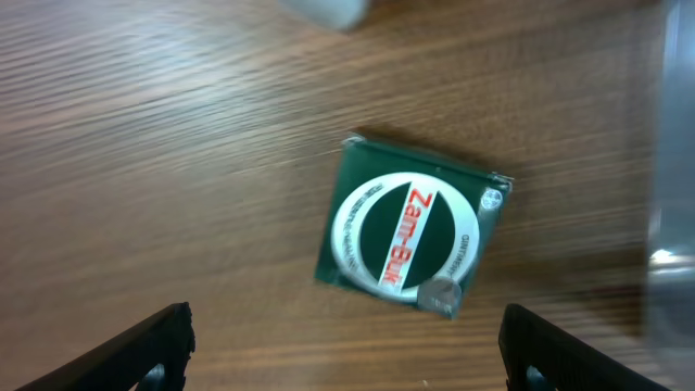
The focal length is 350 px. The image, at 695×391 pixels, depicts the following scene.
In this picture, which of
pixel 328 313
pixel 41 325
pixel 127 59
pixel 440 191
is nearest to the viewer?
pixel 440 191

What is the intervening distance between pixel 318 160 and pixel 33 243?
167 mm

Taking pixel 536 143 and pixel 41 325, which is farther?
pixel 41 325

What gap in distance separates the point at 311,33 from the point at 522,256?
0.437ft

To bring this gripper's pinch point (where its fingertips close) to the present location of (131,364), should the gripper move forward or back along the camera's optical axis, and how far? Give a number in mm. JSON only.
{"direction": "back", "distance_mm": 26}

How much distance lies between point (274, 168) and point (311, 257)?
0.154 feet

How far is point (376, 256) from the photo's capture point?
0.461 feet

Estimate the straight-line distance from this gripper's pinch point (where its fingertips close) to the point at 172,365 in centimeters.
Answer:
4.4

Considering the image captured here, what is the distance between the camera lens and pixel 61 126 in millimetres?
164

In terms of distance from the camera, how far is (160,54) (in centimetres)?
14.8

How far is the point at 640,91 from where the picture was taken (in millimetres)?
132

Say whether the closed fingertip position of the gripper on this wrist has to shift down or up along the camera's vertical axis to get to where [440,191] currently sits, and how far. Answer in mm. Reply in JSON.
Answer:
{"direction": "up", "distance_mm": 35}

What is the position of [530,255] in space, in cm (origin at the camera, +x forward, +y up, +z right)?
(15.9, -2.7, 8.2)

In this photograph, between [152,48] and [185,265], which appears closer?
[152,48]

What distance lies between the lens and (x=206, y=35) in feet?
0.471

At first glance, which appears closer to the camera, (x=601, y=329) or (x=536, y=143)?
(x=536, y=143)

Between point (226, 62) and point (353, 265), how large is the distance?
0.325 ft

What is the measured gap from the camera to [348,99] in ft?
0.478

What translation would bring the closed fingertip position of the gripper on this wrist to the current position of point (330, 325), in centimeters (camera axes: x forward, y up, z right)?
(8.9, -3.4, -0.8)

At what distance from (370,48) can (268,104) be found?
0.048m

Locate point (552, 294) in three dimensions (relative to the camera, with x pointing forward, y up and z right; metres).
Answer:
(0.164, -0.046, 0.096)

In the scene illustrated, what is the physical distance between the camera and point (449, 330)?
0.581ft

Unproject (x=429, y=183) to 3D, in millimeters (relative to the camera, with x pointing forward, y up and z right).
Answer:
(128, 5, 29)

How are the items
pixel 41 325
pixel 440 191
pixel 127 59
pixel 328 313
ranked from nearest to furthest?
pixel 440 191
pixel 127 59
pixel 328 313
pixel 41 325

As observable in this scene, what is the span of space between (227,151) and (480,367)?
0.167 m

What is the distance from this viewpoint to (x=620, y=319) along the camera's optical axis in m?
0.165

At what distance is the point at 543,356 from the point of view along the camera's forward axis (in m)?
0.075
